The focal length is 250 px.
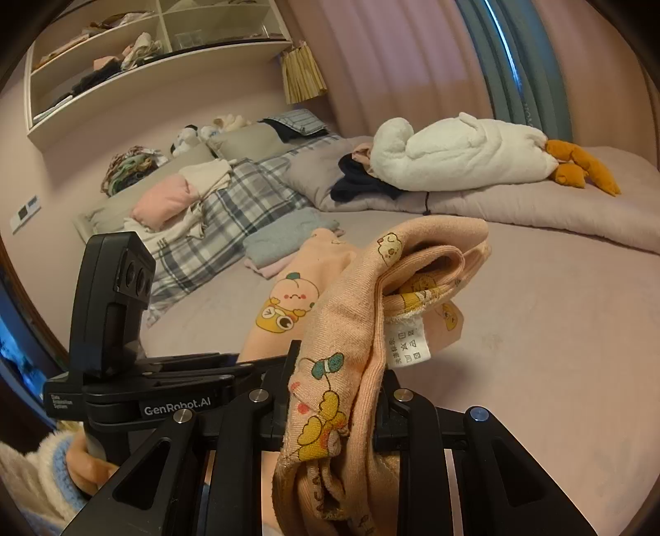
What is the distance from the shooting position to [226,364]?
15.8cm

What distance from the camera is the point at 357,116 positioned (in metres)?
1.17

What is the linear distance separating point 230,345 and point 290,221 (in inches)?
14.95

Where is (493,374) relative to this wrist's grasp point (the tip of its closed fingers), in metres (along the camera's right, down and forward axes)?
(0.177, 0.059, 0.098)

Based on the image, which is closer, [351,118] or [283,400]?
[283,400]

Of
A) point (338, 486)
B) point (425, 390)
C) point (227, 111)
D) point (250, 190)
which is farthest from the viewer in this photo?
point (227, 111)

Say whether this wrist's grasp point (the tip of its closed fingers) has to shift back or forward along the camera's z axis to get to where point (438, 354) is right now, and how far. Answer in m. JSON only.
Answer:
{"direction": "forward", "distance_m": 0.151}

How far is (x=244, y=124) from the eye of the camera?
3.438 ft

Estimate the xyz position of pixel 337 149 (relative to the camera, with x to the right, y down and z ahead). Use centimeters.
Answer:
(2.8, -54.4, 91.0)

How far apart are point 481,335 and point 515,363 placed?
0.202 feet

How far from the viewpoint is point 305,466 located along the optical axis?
0.07 metres

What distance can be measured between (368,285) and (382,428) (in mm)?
47

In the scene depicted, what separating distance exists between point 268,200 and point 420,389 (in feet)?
2.50

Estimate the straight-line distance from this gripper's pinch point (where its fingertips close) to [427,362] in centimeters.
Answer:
19.3

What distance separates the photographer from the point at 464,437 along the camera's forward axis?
0.06 meters

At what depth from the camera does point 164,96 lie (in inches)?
32.78

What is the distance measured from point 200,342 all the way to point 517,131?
86.7 cm

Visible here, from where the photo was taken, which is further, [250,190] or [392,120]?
[250,190]

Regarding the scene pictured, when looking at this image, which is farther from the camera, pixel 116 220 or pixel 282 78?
pixel 282 78

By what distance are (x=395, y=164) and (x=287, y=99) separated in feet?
3.69

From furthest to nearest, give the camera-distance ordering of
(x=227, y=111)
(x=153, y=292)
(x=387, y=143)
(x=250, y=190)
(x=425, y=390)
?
(x=227, y=111), (x=250, y=190), (x=153, y=292), (x=387, y=143), (x=425, y=390)

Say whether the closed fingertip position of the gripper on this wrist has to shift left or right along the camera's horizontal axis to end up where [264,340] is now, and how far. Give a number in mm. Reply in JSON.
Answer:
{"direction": "left", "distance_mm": 44}

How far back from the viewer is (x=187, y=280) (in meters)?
0.68

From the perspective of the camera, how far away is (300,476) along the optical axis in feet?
0.22

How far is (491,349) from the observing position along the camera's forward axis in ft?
0.83

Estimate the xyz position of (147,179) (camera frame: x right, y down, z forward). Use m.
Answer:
(-0.745, -0.437, 0.786)

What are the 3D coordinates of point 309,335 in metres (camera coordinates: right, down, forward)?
(-0.007, 0.016, 0.085)
